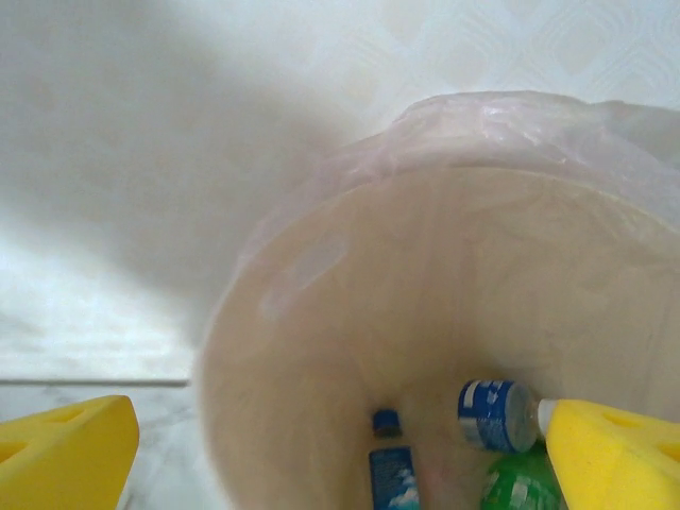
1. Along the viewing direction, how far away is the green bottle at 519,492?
35.4 cm
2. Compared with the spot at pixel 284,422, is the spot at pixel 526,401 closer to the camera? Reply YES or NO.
NO
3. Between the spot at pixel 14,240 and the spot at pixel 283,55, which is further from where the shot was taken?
The spot at pixel 14,240
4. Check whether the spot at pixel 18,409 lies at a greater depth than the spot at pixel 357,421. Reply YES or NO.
YES
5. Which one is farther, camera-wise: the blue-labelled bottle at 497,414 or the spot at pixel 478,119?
The blue-labelled bottle at 497,414
